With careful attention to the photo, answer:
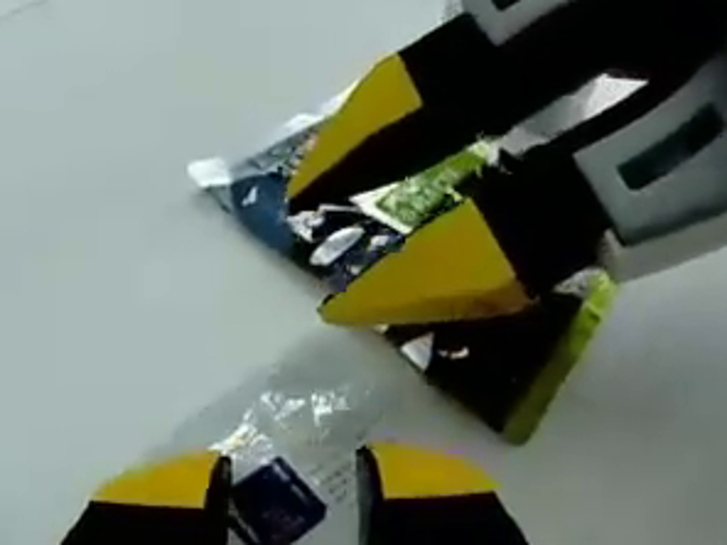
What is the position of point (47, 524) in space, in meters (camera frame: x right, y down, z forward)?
(-0.081, 0.072, 0.111)

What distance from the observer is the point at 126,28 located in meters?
0.29

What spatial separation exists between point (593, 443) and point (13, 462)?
0.18m

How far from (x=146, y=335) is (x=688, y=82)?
0.542 ft

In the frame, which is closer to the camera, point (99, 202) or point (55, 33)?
point (99, 202)

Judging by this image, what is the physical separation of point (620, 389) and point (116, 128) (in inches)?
9.56

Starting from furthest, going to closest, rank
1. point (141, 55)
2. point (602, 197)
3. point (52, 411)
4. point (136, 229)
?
point (141, 55), point (136, 229), point (52, 411), point (602, 197)

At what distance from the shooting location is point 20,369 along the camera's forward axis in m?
0.14

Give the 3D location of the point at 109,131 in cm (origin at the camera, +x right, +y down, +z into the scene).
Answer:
(-11.9, -6.6, 21.9)

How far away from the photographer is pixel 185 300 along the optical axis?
0.17 m

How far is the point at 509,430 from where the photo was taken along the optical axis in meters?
0.15

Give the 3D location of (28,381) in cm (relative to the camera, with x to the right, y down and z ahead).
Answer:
(-10.2, 3.8, 13.6)

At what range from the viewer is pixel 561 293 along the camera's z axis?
0.614 ft

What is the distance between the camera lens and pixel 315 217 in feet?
0.63

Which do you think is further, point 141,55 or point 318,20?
point 318,20

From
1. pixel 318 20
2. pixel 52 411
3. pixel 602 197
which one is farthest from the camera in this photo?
pixel 318 20

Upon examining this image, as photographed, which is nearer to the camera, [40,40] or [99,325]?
[99,325]

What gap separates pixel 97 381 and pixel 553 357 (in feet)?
0.49

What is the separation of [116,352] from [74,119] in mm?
143

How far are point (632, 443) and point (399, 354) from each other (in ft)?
0.29

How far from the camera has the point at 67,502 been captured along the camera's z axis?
117 millimetres

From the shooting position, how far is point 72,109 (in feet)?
0.75

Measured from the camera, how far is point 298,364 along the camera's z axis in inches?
6.21
